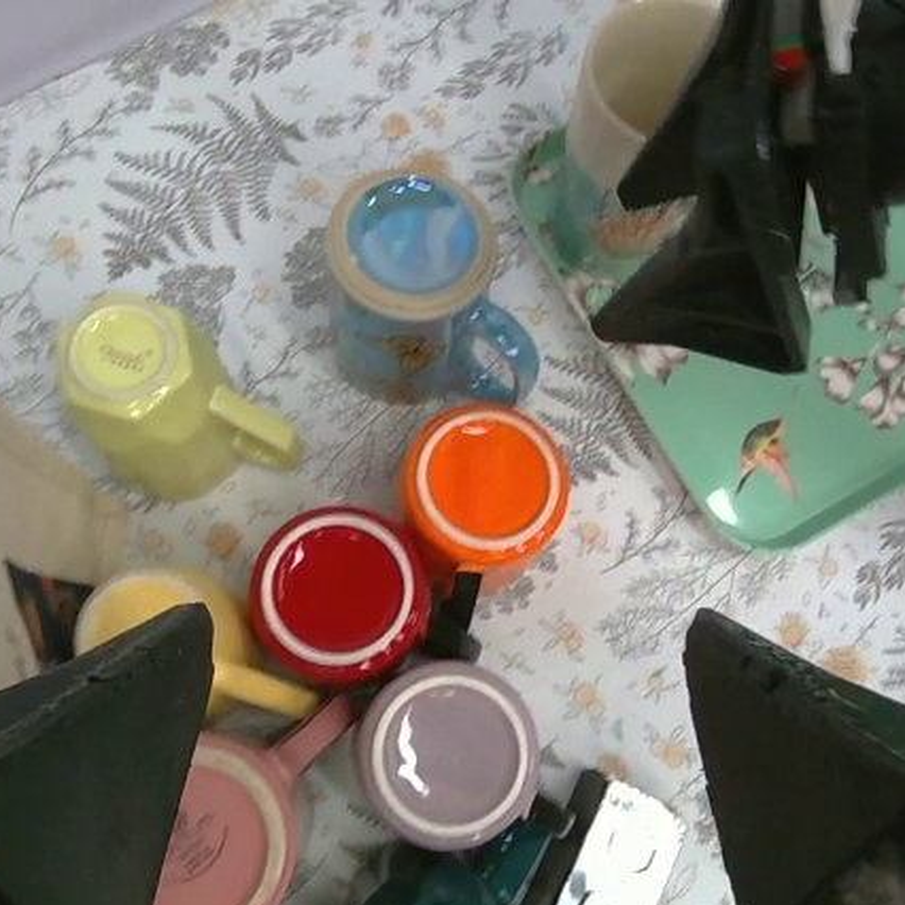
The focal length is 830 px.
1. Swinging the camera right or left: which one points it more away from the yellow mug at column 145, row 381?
right
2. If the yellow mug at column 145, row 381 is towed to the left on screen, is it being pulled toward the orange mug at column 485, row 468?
no
